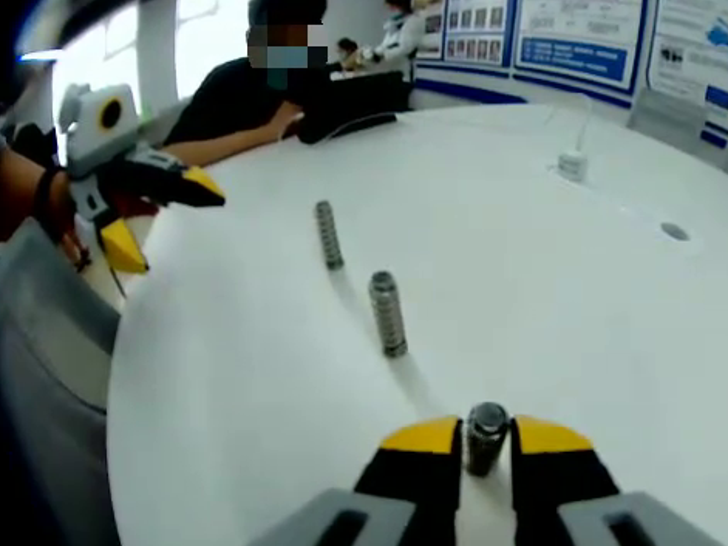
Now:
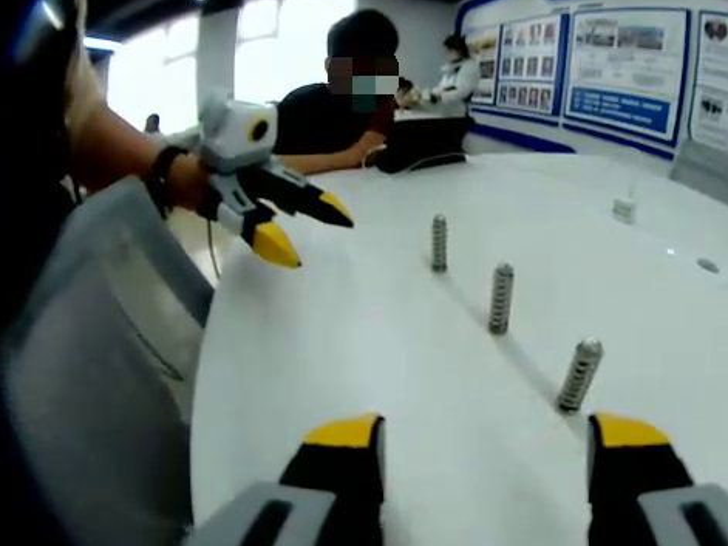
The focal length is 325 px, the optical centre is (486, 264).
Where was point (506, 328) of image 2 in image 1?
[403, 349]
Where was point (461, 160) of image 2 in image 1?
[391, 120]
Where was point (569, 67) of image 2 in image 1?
[519, 17]
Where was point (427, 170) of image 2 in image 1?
[350, 136]
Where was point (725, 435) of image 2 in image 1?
[698, 479]
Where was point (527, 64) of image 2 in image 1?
[476, 16]
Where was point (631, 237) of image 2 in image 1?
[579, 198]
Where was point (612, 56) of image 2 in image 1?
[565, 5]
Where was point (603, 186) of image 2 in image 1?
[549, 140]
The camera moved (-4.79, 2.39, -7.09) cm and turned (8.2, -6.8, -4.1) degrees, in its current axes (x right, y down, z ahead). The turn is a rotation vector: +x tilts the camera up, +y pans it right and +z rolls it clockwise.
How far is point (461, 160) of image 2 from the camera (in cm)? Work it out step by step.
Same point in image 1: (391, 120)
Lens distortion: too large to triangulate
Depth ≈ 79.9 cm
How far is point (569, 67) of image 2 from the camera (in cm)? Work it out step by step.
Same point in image 1: (519, 17)
Lens distortion: too large to triangulate
Depth ≈ 247.9 cm
